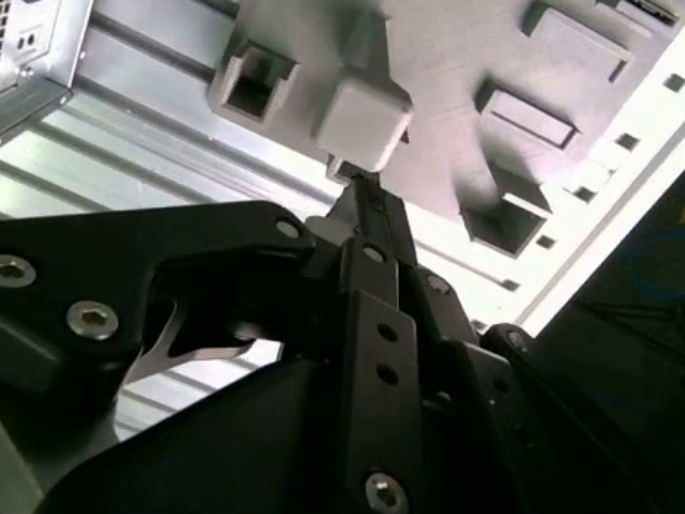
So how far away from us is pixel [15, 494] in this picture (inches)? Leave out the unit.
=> 2.7
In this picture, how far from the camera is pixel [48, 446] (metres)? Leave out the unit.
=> 0.070
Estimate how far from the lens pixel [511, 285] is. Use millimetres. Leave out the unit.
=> 409
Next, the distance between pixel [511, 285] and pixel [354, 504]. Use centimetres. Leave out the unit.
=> 36.4
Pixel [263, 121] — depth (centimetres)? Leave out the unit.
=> 30.0
